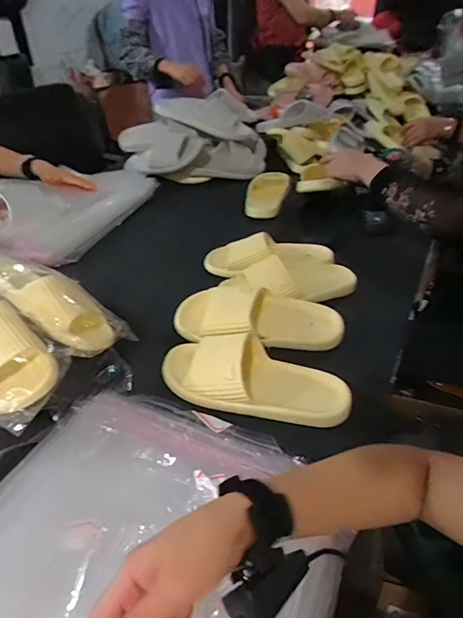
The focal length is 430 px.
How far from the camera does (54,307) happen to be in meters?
0.56

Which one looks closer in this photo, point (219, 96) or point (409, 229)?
point (409, 229)

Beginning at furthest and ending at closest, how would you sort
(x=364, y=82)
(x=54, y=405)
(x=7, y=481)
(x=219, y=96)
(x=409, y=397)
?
(x=364, y=82)
(x=219, y=96)
(x=409, y=397)
(x=54, y=405)
(x=7, y=481)

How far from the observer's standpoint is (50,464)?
0.46 meters

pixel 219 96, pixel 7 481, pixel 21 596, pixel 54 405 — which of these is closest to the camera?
pixel 21 596

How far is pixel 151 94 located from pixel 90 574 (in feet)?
6.14

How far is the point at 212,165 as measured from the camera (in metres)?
1.27

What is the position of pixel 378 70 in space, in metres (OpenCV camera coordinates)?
(0.685, -1.111, 1.985)

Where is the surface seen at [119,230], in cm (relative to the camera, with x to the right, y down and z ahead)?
(-26.5, -18.6, 100.4)

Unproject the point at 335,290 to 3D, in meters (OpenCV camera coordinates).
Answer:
(0.190, -0.033, 0.778)

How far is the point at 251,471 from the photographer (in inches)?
18.23

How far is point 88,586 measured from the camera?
382mm

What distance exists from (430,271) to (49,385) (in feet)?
2.78

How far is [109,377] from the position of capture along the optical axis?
0.59 m

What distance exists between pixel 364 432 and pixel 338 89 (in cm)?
161.2

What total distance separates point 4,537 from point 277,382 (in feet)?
1.15

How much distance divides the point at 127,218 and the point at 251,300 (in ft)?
1.54

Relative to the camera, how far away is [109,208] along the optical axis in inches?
40.29

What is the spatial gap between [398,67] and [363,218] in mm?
1407

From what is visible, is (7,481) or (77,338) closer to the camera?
(7,481)

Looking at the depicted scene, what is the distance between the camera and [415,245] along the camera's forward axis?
0.93 meters

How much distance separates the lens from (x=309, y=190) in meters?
0.98
